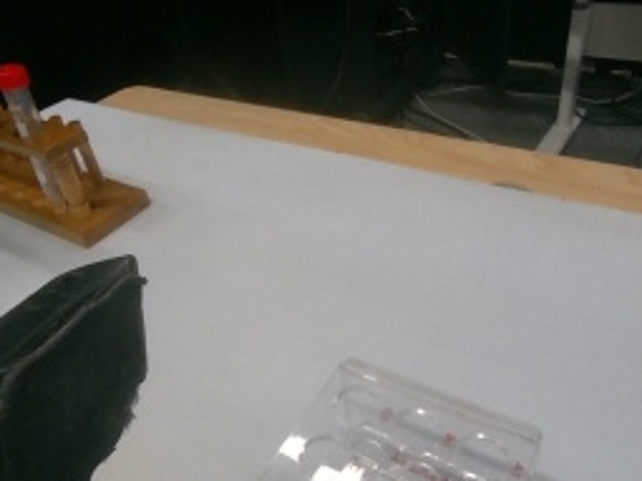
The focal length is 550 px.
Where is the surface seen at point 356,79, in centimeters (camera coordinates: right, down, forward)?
(11.1, -50.0, 170.1)

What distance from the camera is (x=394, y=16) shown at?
6.284ft

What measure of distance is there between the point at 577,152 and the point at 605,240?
1.388 metres

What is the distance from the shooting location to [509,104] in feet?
6.272

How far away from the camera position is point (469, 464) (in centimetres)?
17.9

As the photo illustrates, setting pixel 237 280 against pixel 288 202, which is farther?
pixel 288 202

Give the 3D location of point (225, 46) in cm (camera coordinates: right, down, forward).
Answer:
(-29.7, -60.5, 172.7)

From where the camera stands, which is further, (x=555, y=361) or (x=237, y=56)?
(x=237, y=56)

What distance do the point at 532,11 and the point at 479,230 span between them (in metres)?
1.905

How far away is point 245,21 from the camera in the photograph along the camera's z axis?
5.400 feet

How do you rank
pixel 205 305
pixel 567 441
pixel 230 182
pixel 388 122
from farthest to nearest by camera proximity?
pixel 388 122 > pixel 230 182 > pixel 205 305 > pixel 567 441

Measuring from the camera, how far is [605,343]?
0.962 feet

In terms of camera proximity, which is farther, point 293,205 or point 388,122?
point 388,122

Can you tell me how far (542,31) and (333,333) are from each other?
80.14 inches

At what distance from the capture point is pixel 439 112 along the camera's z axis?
193.4cm

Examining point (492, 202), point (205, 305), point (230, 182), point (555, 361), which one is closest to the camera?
point (555, 361)

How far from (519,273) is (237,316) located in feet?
0.598

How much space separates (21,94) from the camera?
1.277 ft

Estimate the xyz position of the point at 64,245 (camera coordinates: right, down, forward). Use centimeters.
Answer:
(-20.2, 0.4, 43.9)

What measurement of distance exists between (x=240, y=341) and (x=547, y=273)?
0.647ft

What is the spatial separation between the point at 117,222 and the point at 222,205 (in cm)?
8.5

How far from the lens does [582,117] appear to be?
175.3 cm

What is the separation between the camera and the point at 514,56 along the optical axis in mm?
2105
